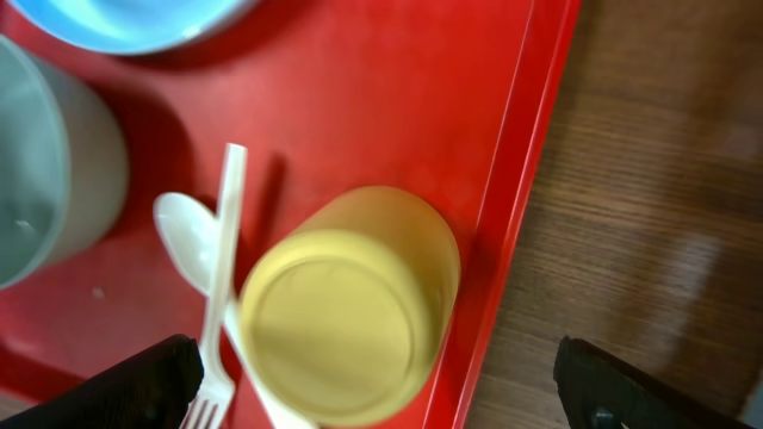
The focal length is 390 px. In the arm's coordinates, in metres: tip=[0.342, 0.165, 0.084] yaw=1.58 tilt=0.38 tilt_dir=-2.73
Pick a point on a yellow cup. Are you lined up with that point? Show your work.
Yellow cup: at (351, 287)
Spot straight below the gripper: (379, 347)
Error right in the picture ≈ -0.007 m
Error up in the picture ≈ 0.015 m
Picture right, in the arm's axes = (cos(yaw), sin(yaw)) = (cos(1.58), sin(1.58)) = (-0.009, 1.000)
Picture up, in the arm's axes = (-sin(yaw), cos(yaw)) = (-1.000, -0.009)
Move = error right × picture right + error up × picture up = -0.007 × (-0.009, 1.000) + 0.015 × (-1.000, -0.009) = (-0.015, -0.007) m
Target = tip + move = (0.342, 0.165) + (-0.015, -0.007) = (0.327, 0.158) m
Length of the move = √((-0.015)² + (-0.007)²) = 0.017 m
Lined up (within 0.02 m)? 0.017 < 0.02, so yes
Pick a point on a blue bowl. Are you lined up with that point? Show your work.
Blue bowl: at (121, 28)
Spot straight below the gripper: (379, 347)
Error right in the picture ≈ -0.142 m
Error up in the picture ≈ 0.118 m
Picture right, in the arm's axes = (cos(yaw), sin(yaw)) = (cos(1.58), sin(1.58)) = (-0.009, 1.000)
Picture up, in the arm's axes = (-sin(yaw), cos(yaw)) = (-1.000, -0.009)
Move = error right × picture right + error up × picture up = -0.142 × (-0.009, 1.000) + 0.118 × (-1.000, -0.009) = (-0.117, -0.143) m
Target = tip + move = (0.342, 0.165) + (-0.117, -0.143) = (0.225, 0.022) m
Length of the move = √((-0.117)² + (-0.143)²) = 0.185 m
Lined up (within 0.02 m)? 0.185 ≥ 0.02, so no
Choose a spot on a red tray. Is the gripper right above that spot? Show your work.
Red tray: at (370, 93)
Spot straight below the gripper: (379, 347)
Error right in the picture ≈ -0.018 m
Error up in the picture ≈ 0.083 m
Picture right, in the arm's axes = (cos(yaw), sin(yaw)) = (cos(1.58), sin(1.58)) = (-0.009, 1.000)
Picture up, in the arm's axes = (-sin(yaw), cos(yaw)) = (-1.000, -0.009)
Move = error right × picture right + error up × picture up = -0.018 × (-0.009, 1.000) + 0.083 × (-1.000, -0.009) = (-0.083, -0.019) m
Target = tip + move = (0.342, 0.165) + (-0.083, -0.019) = (0.259, 0.146) m
Length of the move = √((-0.083)² + (-0.019)²) = 0.085 m
Lined up (within 0.02 m)? 0.085 ≥ 0.02, so no
